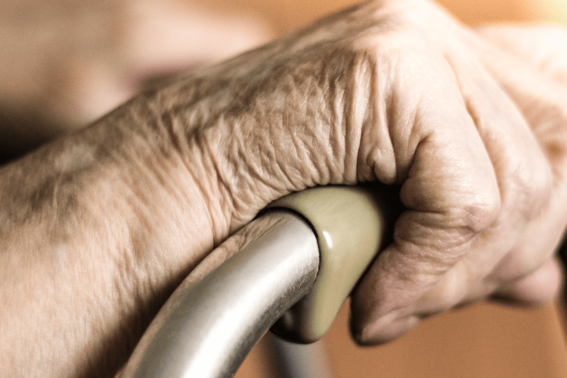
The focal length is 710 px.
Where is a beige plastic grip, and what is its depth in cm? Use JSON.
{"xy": [338, 248], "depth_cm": 16.9}
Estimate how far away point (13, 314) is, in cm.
18.2
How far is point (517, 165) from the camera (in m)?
0.20
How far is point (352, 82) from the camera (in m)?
0.18
